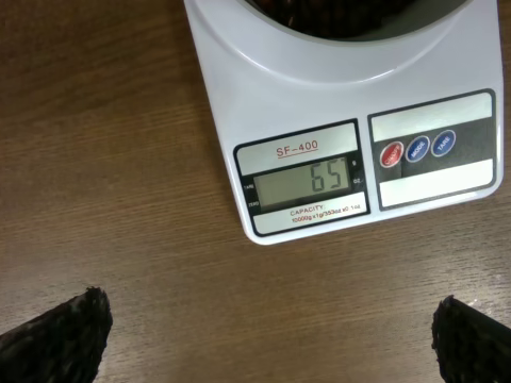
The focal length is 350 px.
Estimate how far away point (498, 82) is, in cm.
18.0
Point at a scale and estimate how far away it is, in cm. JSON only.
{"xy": [359, 121], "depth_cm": 18.4}
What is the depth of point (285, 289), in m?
0.227
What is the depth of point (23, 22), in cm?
19.4
